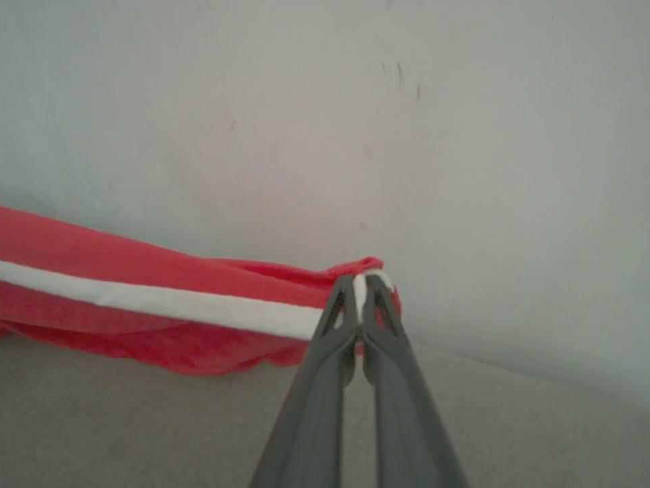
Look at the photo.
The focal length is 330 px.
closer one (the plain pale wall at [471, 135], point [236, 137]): the plain pale wall at [471, 135]
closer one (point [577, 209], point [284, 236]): point [577, 209]
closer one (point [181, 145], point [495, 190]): point [495, 190]
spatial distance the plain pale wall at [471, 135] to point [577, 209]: 11.3 cm
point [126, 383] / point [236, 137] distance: 23.2 cm
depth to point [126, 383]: 27.3 cm
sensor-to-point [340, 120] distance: 29.2 cm
